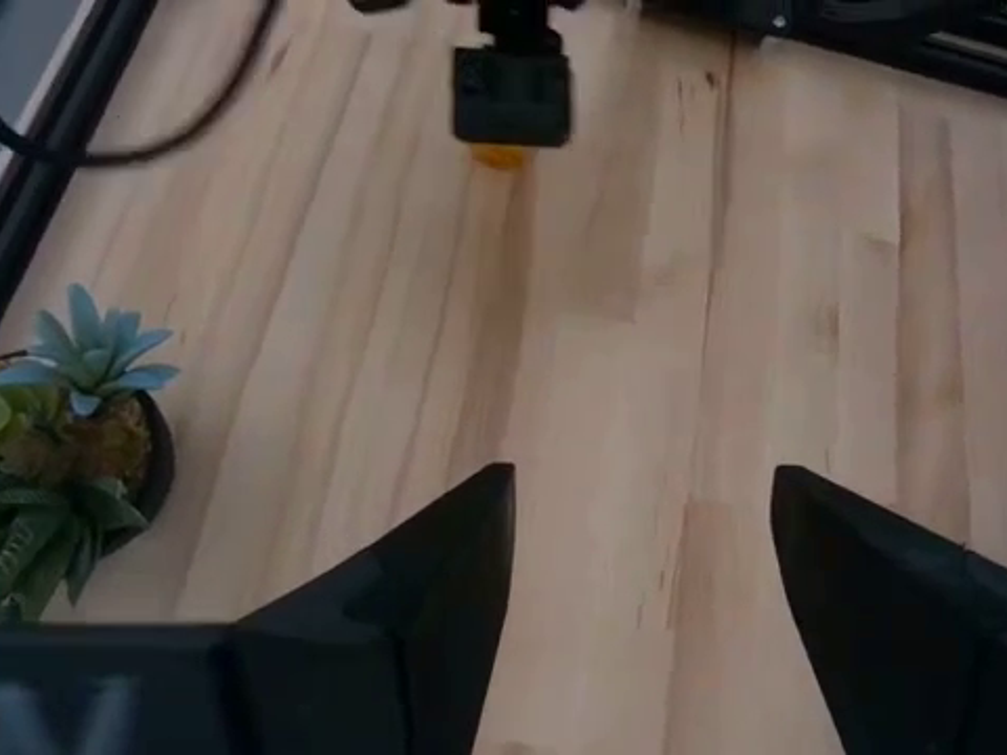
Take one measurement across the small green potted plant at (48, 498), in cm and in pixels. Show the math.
Real size ≈ 11.8 cm
Opposite edges: (48, 313), (48, 602)
Size in the image = 602 - 313 = 289 px
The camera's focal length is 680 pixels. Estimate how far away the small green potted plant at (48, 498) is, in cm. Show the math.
Distance from the camera = focal length * real size / size in the image = 680 * 11.8 / 289 = 27.8 cm
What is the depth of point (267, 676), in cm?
3.7
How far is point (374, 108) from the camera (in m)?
0.45
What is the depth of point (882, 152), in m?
0.51
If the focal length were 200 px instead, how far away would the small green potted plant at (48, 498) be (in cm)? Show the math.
Distance from the camera = focal length * real size / size in the image = 200 * 11.8 / 289 = 8.2 cm
